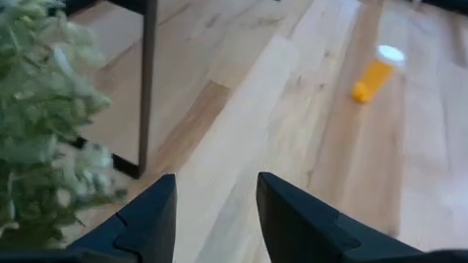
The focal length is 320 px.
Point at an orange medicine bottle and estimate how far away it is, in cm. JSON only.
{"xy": [387, 61], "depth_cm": 31.1}
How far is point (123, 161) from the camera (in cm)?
25.5
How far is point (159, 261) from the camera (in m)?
0.077
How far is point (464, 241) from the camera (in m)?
0.253
